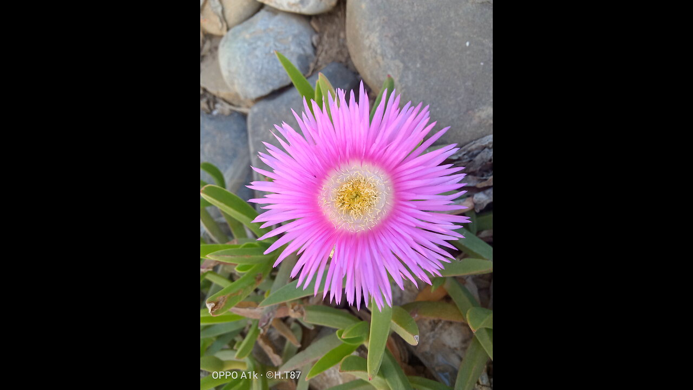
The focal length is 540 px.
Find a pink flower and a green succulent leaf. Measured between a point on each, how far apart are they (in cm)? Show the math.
Pink flower: at (361, 196), depth ≈ 20.0 cm
Green succulent leaf: at (294, 291), depth ≈ 21.4 cm
Offset in the image plane ≈ 4.6 cm
Depth offset = 21.4 - 20.0 = 1.4 cm
Distance = √(offset in the image plane² + depth offset²) = √(4.6² + 1.4²) = 4.8 cm
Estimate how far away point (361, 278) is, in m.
0.185
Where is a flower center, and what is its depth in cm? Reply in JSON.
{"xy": [356, 196], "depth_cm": 20.0}
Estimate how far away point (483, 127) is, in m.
0.248
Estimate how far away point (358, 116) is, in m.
0.181
